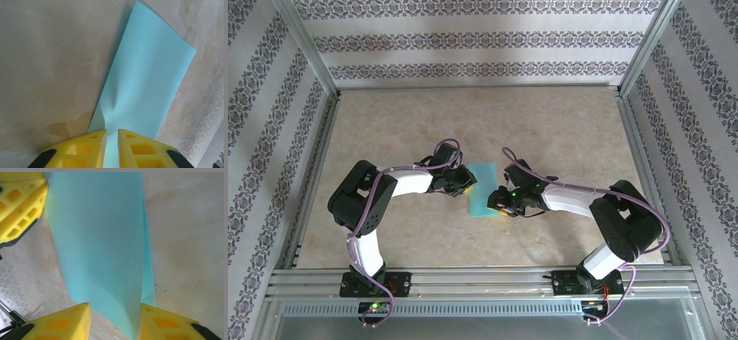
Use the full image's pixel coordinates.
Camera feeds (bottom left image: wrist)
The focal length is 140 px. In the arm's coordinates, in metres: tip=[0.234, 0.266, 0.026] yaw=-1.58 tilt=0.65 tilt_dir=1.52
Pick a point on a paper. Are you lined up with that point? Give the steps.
Paper: pixel (98, 242)
Where the gripper would land if lowered straight down: (126, 296)
Error right in the picture ≈ -0.025 m
Error up in the picture ≈ 0.038 m
Picture right, in the arm's axes = (cos(yaw), sin(yaw)) = (cos(-1.58), sin(-1.58)) = (-0.009, -1.000)
Picture up, in the arm's axes = (-sin(yaw), cos(yaw)) = (1.000, -0.009)
Move = error right × picture right + error up × picture up = -0.025 × (-0.009, -1.000) + 0.038 × (1.000, -0.009) = (0.038, 0.025) m
Goal = tip + move = (0.234, 0.266) + (0.038, 0.025) = (0.272, 0.291) m
Length of the move = √(0.038² + 0.025²) = 0.045 m
Lined up (within 0.02 m)? 0.045 ≥ 0.02, so no
